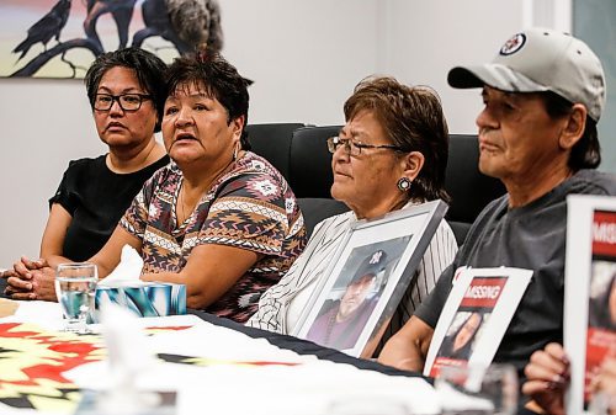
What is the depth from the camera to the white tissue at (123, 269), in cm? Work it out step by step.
Edge pixels: (99, 281), (140, 281)
Physical size across the line of sight ≈ 8.6 cm
Apparent size = 140 - 99 = 41 px
Focal length ≈ 1010 px
Distance from the camera = focal length × physical size / apparent size = 1010 × 8.6 / 41 = 211.9 cm
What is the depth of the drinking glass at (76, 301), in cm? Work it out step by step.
Edge pixels: (77, 263), (72, 331)
Physical size across the line of sight ≈ 13.0 cm
Apparent size = √((77 - 72)² + (331 - 263)²) = 68 px
Distance from the camera = focal length × physical size / apparent size = 1010 × 13.0 / 68 = 193.1 cm
